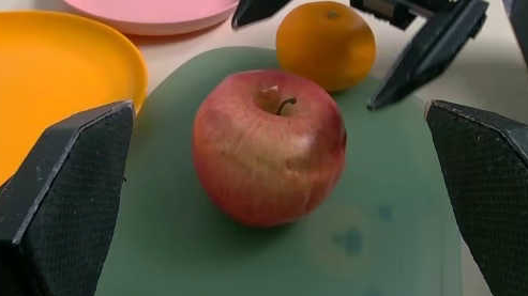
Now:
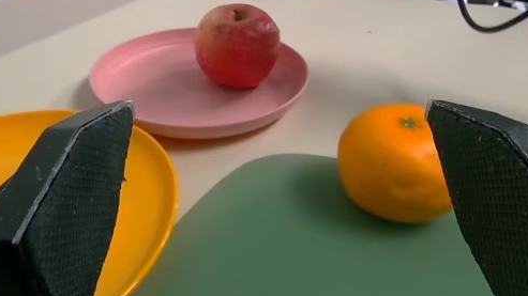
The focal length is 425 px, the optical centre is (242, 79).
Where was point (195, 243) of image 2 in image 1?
[165, 110]
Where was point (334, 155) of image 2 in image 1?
[273, 45]
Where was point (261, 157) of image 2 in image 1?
[214, 49]
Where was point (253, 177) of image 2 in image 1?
[208, 64]
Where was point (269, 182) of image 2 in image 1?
[221, 67]
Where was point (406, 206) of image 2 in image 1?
[329, 78]
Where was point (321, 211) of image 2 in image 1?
hidden
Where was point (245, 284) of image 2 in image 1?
hidden
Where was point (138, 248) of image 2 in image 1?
hidden
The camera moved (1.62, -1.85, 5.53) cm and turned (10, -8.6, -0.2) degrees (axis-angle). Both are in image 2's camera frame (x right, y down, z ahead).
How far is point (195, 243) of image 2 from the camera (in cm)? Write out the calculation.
Same point in image 1: (165, 110)
Lens distortion: small
With the camera's turn undone = (165, 110) rotated by (-10, 8.6, 0.2) degrees = (228, 185)
Parallax in y = 185 - 243 = -58 px
Pixels from centre = 185 - 79 = 106 px
Depth = (focal length · move down - pixels from centre · move ahead) / parallax = (425 · (-1.85) - 106 · 5.53) / (-58) = (-786.25 - 586.18) / (-58) = -1372.43 / (-58) = 23.7 cm
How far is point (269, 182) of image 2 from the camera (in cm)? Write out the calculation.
Same point in image 1: (221, 67)
Lens distortion: small
With the camera's turn undone = (221, 67) rotated by (-10, 8.6, 0.2) degrees = (285, 142)
Parallax in y = 142 - 182 = -40 px
Pixels from centre = 142 - 79 = 63 px
Depth = (focal length · move down - pixels from centre · move ahead) / parallax = (425 · (-1.85) - 63 · 5.53) / (-40) = (-786.25 - 348.39) / (-40) = -1134.64 / (-40) = 28.4 cm
